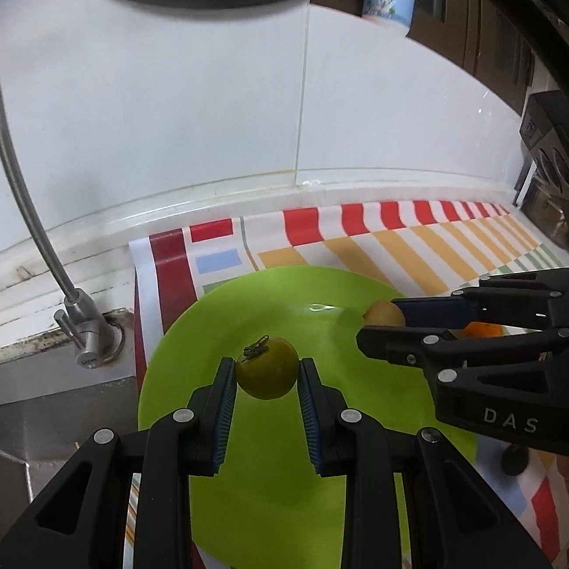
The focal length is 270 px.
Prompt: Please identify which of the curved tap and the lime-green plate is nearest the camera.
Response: the lime-green plate

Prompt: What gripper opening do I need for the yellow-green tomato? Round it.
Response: 1 inch

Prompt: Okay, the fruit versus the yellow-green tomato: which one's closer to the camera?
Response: the yellow-green tomato

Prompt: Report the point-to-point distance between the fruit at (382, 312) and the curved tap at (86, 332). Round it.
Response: 8 inches

